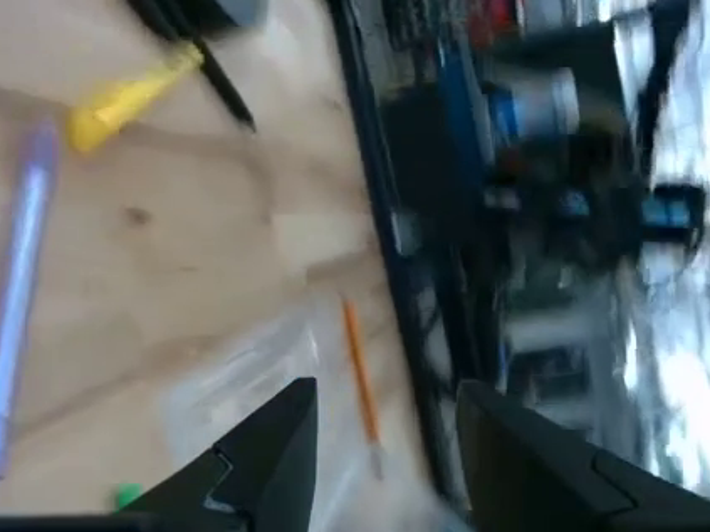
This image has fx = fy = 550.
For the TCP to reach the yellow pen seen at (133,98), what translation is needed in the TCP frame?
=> 4.2in left / 2.4in up / 6.9in forward
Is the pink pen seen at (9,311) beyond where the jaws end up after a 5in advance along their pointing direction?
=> nope
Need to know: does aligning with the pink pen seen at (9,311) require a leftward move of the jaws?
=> yep
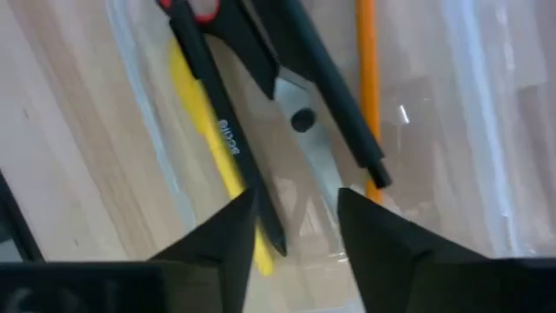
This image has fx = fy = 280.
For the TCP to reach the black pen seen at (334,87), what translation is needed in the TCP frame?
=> 0.5in right / 1.6in up / 0.9in forward
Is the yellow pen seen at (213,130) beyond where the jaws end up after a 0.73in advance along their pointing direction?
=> yep
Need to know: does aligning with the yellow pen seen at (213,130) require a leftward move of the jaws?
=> yep
